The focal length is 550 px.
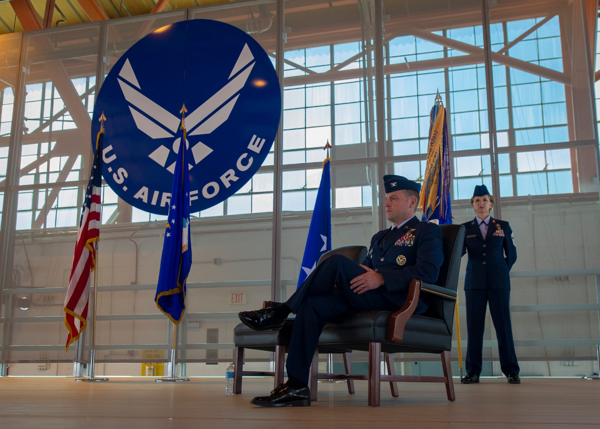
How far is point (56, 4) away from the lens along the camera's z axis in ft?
24.8

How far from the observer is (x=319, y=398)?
2682 millimetres

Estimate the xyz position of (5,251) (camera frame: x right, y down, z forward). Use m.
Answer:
(-3.41, 0.42, 6.40)

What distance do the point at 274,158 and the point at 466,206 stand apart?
6.70 ft

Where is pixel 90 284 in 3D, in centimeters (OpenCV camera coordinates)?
(-208, 70, 548)

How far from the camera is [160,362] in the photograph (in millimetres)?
5688

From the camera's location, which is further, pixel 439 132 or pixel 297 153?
pixel 297 153

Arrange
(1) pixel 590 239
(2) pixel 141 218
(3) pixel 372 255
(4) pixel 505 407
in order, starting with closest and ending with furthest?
(4) pixel 505 407 → (3) pixel 372 255 → (1) pixel 590 239 → (2) pixel 141 218

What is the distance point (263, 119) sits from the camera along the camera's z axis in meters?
6.07

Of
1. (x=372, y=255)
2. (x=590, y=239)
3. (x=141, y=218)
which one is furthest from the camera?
(x=141, y=218)

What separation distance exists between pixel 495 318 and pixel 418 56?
3.03 m

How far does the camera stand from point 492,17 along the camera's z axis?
5.82m

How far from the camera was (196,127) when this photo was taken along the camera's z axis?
6.20 m

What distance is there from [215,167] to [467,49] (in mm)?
2955

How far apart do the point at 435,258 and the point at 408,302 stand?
26 centimetres

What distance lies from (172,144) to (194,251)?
1247 millimetres

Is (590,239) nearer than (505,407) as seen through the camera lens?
No

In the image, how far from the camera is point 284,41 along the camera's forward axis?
627 centimetres

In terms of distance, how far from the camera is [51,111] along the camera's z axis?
6711 millimetres

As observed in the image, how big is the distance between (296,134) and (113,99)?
88.1 inches

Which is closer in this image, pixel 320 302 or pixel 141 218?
pixel 320 302

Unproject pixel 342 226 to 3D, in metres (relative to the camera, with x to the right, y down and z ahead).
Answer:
(0.43, 0.12, 5.59)

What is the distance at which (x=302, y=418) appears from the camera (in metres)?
1.70
